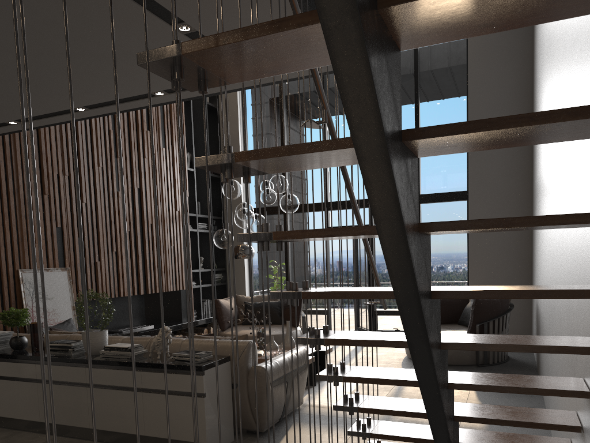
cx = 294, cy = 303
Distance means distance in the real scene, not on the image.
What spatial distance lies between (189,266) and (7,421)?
166 inches

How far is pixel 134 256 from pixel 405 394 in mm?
4524

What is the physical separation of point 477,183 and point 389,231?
25.3 ft

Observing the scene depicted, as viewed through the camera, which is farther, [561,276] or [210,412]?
[210,412]

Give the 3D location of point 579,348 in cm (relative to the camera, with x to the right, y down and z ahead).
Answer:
(102, 16, 181)

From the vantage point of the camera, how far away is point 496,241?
827 centimetres

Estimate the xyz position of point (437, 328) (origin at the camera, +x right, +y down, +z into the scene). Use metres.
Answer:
(0.54, 0.09, 1.91)

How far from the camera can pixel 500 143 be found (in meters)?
1.35

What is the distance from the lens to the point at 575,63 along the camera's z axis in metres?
2.54

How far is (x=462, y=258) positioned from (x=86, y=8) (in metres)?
7.52

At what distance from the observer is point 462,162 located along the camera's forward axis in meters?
8.62

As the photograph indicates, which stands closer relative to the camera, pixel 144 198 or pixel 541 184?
pixel 541 184

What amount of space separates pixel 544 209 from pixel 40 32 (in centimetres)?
444

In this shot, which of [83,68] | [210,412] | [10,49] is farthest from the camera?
[210,412]

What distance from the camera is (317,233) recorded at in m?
1.65

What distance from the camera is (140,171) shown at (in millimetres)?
7678

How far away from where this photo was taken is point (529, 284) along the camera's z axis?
8.14 m

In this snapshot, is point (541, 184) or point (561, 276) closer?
point (561, 276)

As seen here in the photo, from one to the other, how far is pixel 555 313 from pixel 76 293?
557 centimetres

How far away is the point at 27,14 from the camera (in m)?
2.38

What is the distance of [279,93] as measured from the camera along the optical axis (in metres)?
9.71

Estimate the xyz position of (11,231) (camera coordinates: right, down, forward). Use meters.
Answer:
(-3.21, -0.82, 5.72)

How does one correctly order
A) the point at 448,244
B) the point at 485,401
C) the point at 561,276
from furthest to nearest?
the point at 448,244 > the point at 485,401 > the point at 561,276
